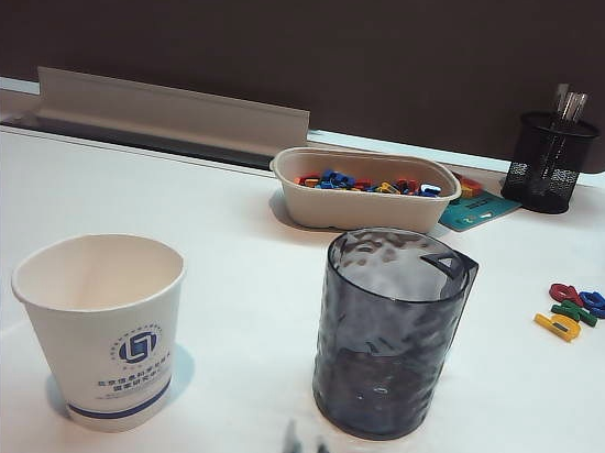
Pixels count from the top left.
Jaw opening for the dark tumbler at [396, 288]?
0.069 m.

